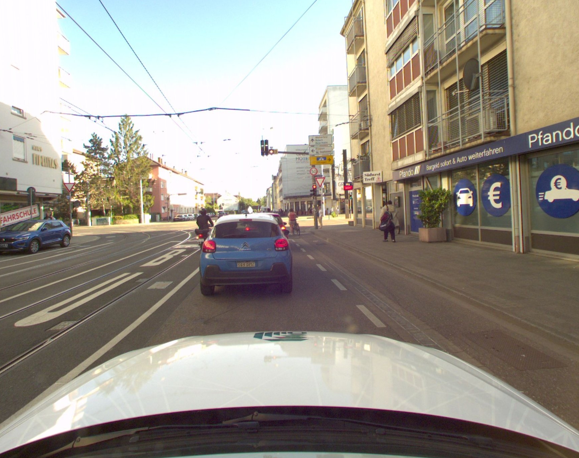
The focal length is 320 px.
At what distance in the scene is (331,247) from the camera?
13.0 meters

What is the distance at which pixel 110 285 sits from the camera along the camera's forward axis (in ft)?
22.5

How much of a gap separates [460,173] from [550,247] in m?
4.37

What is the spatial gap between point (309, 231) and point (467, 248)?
43.7 ft

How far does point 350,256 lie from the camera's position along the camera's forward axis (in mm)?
10255

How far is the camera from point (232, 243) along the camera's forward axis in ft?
18.7

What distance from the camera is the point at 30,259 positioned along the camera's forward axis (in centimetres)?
1266

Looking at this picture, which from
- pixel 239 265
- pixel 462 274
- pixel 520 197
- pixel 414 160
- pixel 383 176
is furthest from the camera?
pixel 383 176

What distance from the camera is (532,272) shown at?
6371 mm

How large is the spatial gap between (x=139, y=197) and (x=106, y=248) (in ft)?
162

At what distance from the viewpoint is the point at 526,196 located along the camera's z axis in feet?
27.4

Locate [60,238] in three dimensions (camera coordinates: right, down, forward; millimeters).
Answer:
(-12221, 469, 16865)

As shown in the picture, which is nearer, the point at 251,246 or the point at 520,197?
the point at 251,246

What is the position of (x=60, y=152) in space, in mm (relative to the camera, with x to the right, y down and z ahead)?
(-17067, -5639, 23120)

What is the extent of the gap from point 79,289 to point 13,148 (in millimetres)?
18439

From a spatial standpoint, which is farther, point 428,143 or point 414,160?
point 414,160

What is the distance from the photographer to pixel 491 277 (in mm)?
6216

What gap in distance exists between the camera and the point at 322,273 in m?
7.94

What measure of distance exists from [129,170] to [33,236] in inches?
1892

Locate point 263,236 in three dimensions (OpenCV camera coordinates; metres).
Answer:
(-0.48, 0.12, 5.84)

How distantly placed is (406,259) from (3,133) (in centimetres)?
2262

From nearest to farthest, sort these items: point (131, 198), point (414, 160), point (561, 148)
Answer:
point (561, 148)
point (414, 160)
point (131, 198)
